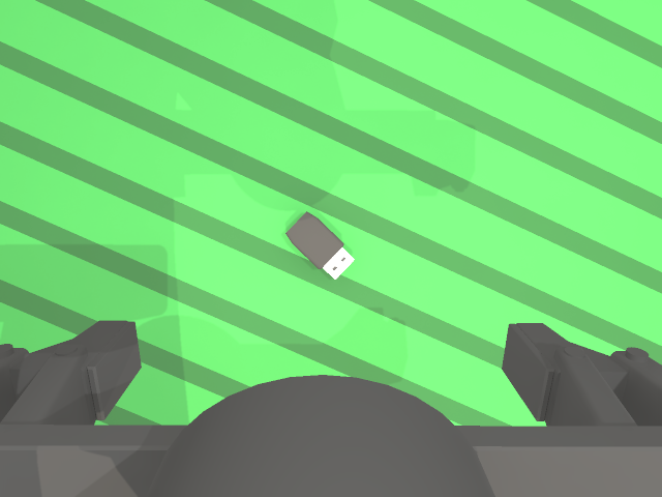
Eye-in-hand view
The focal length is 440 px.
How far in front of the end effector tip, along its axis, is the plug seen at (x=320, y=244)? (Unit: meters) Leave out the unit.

0.091

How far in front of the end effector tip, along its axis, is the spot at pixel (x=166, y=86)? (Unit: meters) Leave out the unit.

0.120

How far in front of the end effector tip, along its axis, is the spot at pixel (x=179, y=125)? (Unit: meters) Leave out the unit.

0.115

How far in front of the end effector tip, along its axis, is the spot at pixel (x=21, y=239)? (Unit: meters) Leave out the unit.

0.096

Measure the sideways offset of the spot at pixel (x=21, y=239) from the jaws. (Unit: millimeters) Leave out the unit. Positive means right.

-149

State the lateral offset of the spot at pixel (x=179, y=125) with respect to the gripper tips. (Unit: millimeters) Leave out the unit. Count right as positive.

-72

